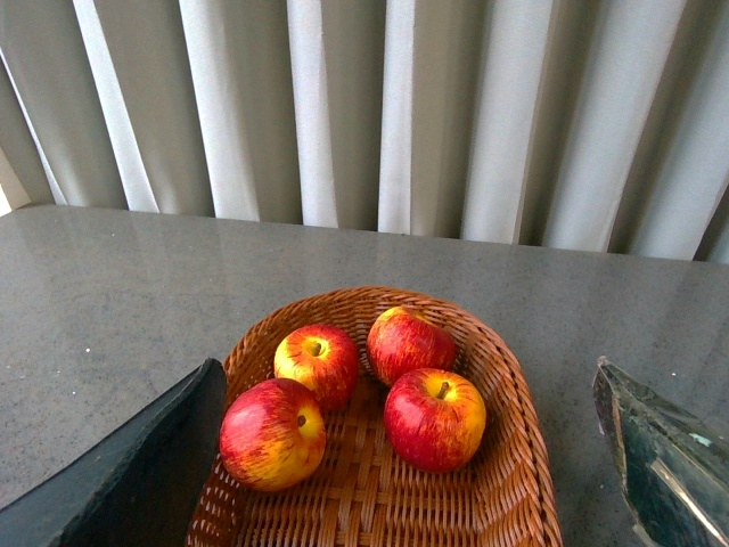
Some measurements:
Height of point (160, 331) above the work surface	0.0 inches
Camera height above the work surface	12.5 inches
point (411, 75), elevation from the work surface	9.3 inches
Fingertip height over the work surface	9.7 inches
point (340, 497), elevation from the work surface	0.7 inches
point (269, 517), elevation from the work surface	0.7 inches
